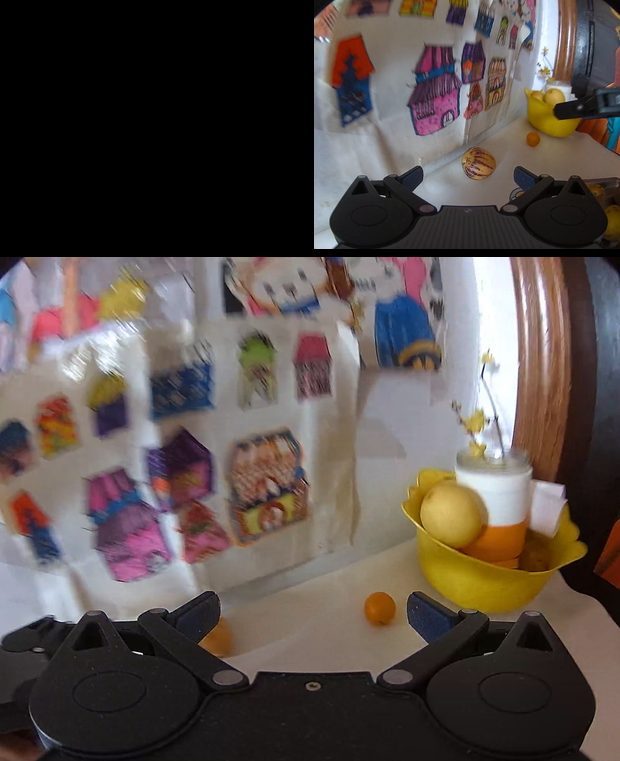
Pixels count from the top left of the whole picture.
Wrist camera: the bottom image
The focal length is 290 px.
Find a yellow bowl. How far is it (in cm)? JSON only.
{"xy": [477, 579], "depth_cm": 22.8}
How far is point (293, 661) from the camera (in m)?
0.253
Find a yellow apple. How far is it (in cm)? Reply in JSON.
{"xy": [451, 515], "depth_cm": 21.9}
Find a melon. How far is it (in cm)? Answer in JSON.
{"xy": [218, 639], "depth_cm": 23.9}
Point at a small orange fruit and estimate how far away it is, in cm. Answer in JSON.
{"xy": [380, 608], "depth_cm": 27.2}
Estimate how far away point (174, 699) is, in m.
0.044
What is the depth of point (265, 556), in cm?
29.9
